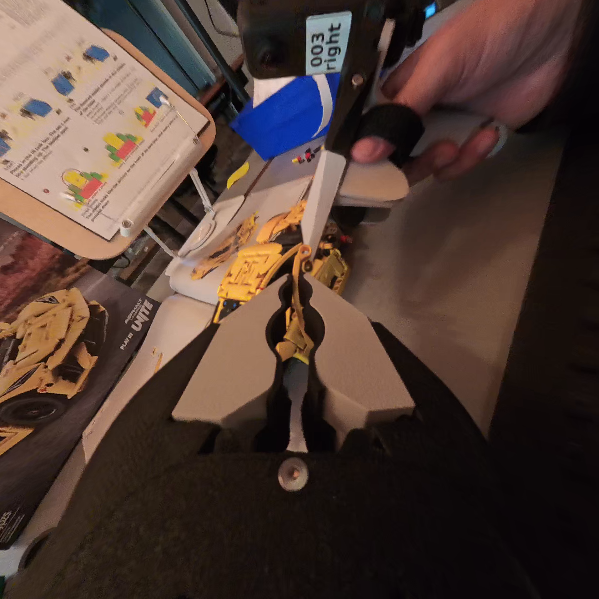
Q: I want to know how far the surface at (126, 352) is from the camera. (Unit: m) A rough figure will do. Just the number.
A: 0.44
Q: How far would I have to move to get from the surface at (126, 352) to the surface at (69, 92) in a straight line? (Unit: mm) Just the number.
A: 418
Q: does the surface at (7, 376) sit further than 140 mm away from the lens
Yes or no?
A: yes
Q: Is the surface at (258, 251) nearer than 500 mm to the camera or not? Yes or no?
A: yes
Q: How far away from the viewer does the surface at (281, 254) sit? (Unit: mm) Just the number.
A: 217
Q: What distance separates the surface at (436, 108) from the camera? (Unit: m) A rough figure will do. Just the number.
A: 0.17
